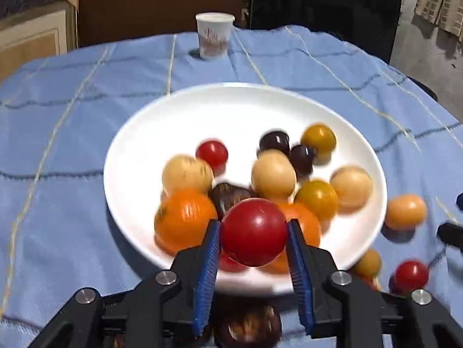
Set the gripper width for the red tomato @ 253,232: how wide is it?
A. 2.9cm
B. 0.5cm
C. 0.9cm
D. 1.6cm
A.
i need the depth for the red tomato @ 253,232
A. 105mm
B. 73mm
A.
